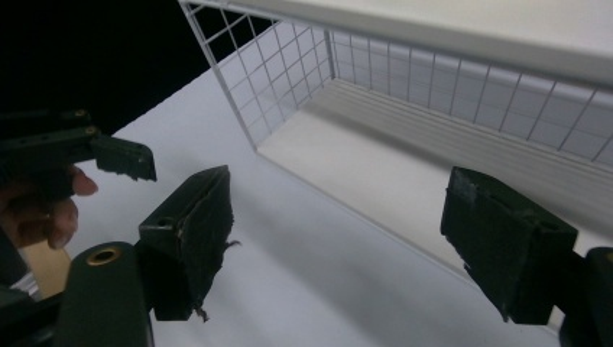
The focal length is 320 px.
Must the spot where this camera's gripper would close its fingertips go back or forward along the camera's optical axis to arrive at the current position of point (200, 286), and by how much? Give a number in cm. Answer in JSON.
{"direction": "back", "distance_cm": 3.9}

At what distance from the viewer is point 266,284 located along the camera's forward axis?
0.28 meters

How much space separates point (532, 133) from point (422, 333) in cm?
22.2

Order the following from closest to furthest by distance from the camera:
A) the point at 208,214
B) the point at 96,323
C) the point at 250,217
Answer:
the point at 96,323, the point at 208,214, the point at 250,217

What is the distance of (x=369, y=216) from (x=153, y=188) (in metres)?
0.26

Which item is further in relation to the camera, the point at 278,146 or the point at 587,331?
the point at 278,146

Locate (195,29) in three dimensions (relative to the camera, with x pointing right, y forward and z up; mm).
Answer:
(-93, 265, 122)

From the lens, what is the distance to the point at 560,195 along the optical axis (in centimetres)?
26.2

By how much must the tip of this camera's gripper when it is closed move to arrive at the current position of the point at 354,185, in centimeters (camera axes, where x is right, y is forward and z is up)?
(4.0, 19.9, -0.6)

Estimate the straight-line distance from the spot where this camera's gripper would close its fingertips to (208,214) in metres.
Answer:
0.05

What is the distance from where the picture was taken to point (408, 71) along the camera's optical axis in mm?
407

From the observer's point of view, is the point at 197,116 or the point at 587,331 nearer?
the point at 587,331

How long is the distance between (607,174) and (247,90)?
42.0cm

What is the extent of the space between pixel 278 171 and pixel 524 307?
11.86 inches

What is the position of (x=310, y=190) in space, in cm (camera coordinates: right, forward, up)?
(0.4, 33.4, -1.8)

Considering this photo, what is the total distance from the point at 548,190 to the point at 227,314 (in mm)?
295

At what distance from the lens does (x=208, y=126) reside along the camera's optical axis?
43.6 cm

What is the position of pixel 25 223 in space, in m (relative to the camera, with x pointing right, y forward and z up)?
(-0.192, 0.213, -0.034)

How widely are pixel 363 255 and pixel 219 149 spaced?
22.8 centimetres

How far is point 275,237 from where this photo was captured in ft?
1.01

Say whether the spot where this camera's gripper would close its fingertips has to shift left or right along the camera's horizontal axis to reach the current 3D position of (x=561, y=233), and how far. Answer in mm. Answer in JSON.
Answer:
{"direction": "right", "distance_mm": 44}

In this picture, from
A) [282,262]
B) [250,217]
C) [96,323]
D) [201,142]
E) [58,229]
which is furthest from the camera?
[201,142]

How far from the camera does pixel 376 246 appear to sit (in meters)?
0.28

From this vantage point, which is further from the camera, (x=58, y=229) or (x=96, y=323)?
(x=58, y=229)

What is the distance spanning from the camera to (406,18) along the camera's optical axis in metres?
0.13

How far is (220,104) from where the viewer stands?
18.21 inches

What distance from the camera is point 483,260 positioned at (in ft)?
0.27
